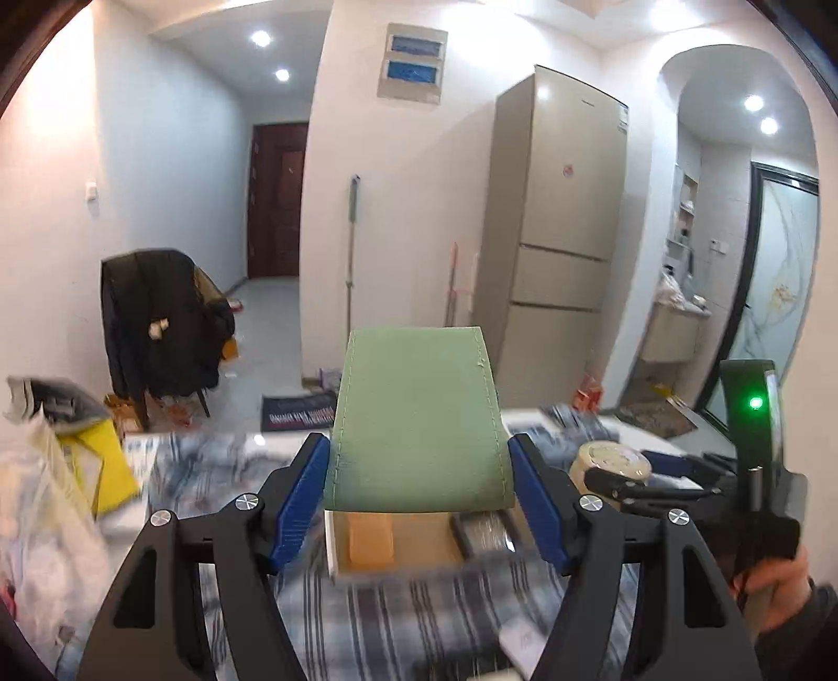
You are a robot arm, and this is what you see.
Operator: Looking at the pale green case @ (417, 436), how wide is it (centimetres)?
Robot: 6.8
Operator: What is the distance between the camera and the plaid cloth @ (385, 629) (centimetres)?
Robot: 20.7
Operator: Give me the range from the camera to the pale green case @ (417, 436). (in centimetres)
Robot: 12.4
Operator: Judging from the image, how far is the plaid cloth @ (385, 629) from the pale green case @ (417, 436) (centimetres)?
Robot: 23.1
